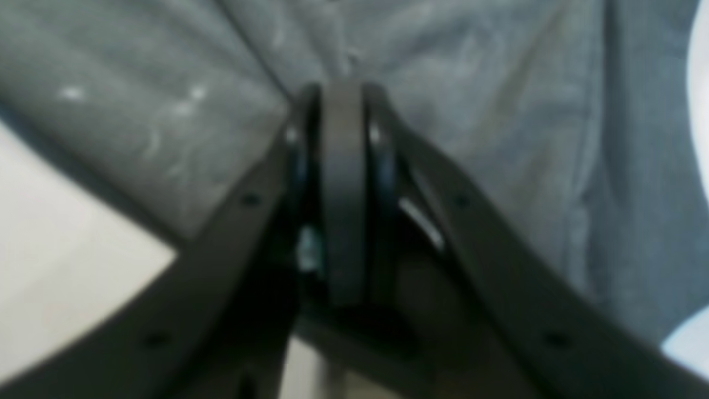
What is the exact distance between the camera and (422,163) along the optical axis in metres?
0.092

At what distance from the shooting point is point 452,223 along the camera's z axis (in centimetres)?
7.9

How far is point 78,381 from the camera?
0.174 ft

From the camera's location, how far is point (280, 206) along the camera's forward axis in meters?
0.086

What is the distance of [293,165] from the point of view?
9.3 centimetres

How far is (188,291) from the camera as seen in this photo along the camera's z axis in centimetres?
6.6

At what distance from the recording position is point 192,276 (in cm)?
6.8

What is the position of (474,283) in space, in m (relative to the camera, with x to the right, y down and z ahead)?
(0.015, 0.011, 0.068)

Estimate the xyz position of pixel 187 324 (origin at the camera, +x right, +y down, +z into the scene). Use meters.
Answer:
(-0.019, 0.014, 0.061)

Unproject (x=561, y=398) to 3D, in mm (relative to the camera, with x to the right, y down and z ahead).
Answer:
(20, 19, 53)

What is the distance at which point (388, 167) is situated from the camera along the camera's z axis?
94 mm

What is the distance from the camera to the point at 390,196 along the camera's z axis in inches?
3.70
